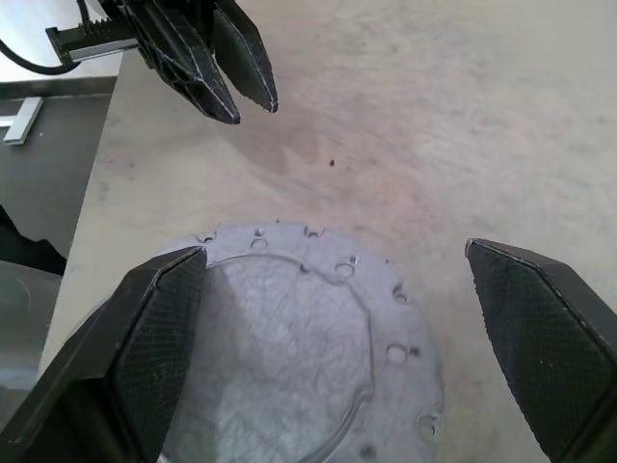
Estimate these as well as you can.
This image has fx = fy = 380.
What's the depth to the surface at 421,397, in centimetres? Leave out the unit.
8.9

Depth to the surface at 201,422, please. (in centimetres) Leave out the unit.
8.1

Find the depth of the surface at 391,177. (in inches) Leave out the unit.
7.3

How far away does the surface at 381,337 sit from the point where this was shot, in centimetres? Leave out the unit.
9.1

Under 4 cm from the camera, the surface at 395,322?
no

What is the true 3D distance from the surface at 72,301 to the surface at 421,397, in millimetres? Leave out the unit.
130

